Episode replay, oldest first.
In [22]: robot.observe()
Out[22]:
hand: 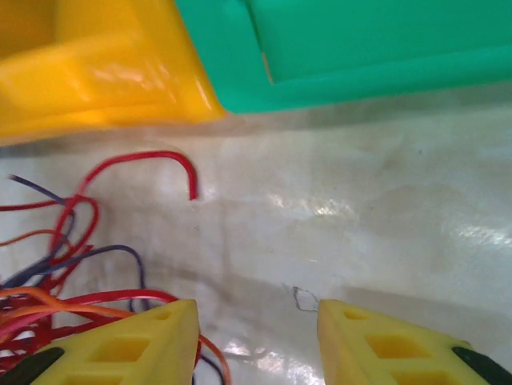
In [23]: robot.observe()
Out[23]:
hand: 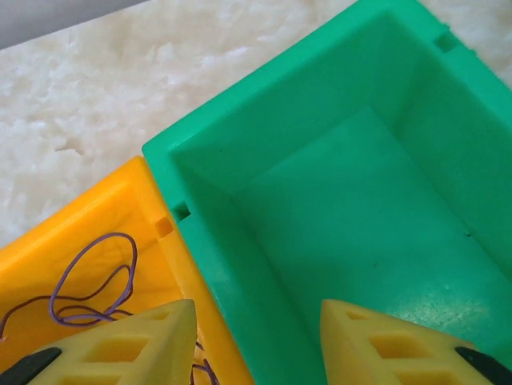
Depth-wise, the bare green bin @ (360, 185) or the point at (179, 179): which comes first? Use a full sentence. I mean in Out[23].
Of the two, the bare green bin @ (360, 185) and the point at (179, 179), the one nearest the camera is the point at (179, 179).
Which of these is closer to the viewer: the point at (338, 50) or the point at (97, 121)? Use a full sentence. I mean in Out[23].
The point at (338, 50) and the point at (97, 121) differ in depth, and the closer of them is the point at (338, 50).
